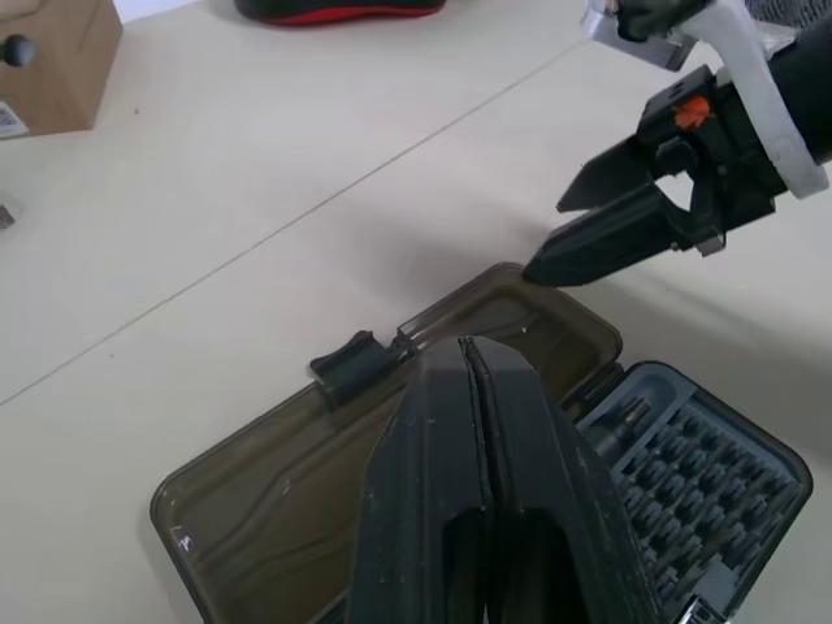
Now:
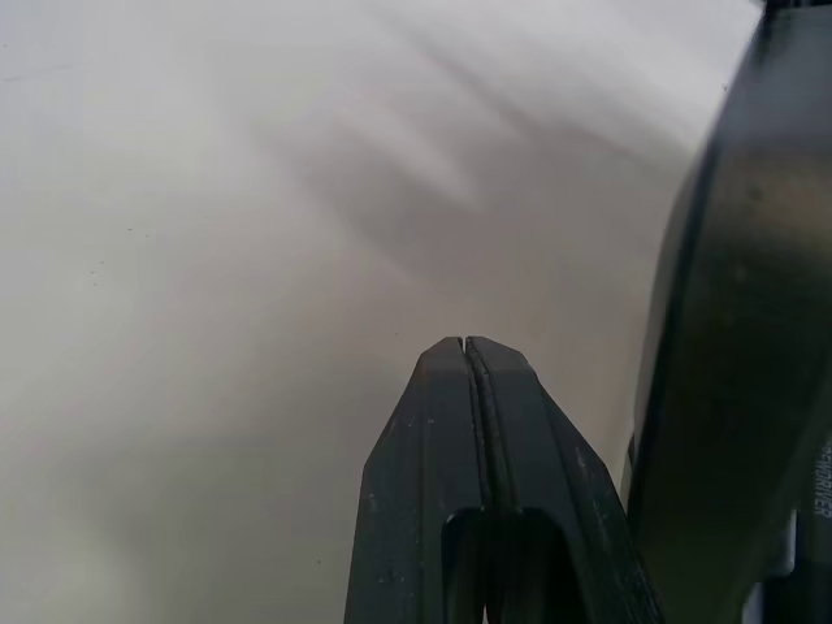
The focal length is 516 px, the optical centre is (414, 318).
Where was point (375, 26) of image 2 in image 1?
[397, 231]
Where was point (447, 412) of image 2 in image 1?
on the gripper
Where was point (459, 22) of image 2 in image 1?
[457, 203]
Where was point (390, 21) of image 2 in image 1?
[408, 222]
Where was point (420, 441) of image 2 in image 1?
on the gripper
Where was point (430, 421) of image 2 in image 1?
on the gripper
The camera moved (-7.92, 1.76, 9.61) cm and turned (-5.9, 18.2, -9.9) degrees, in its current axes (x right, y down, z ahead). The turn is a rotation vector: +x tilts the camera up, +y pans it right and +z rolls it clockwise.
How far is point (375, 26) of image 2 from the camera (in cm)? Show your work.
Same point in image 1: (397, 231)
Lens distortion: small
With the camera's turn undone = (397, 231) rotated by (5.9, -18.2, 9.9) degrees = (246, 151)
Shift in x = 246 - 375 = -129 px
Pixels from centre = 246 - 414 = -168 px
Depth = (focal length · move right - pixels from centre · move ahead) / shift = (516 · (-7.92) - (-168) · 9.61) / (-129) = (-4086.72 - (-1614.48)) / (-129) = -2472.24 / (-129) = 19.2 cm
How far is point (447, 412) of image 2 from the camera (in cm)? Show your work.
Same point in image 1: it moves with the camera, so can't triangulate
Estimated depth ≈ 7.0 cm
